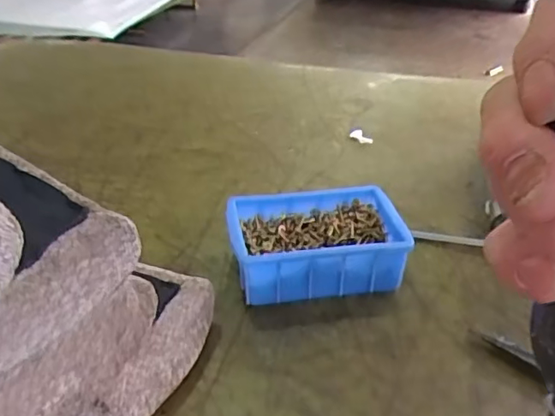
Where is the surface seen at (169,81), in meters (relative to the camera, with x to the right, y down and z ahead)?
(-0.157, -0.183, 0.817)

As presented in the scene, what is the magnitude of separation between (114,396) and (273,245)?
19.1 cm

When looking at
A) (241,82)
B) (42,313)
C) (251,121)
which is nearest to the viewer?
(42,313)

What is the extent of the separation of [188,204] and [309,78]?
1.265 feet

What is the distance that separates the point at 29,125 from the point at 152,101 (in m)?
0.170

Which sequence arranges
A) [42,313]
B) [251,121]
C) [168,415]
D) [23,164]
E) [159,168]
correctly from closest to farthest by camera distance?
[42,313] < [23,164] < [168,415] < [159,168] < [251,121]

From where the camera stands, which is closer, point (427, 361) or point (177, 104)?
point (427, 361)

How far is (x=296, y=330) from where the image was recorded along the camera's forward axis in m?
0.430

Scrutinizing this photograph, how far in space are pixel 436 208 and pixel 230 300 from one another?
0.246m

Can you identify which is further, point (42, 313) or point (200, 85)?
point (200, 85)

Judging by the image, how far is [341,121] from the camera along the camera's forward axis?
746 mm

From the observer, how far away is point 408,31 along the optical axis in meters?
2.223

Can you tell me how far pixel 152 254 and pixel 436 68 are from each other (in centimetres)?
192.4

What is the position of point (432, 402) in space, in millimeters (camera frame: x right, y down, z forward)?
(103, 130, 378)

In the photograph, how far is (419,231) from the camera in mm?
534

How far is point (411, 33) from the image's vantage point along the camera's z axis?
2.222m

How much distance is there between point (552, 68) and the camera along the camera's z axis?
14.5 cm

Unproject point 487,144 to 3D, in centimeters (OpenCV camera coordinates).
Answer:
(5.7, -1.7, 15.2)

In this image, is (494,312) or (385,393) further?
(494,312)

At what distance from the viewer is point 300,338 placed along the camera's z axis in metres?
0.424

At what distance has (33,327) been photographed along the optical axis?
215 millimetres

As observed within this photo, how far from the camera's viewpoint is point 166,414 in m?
0.367

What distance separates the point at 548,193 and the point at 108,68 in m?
0.799
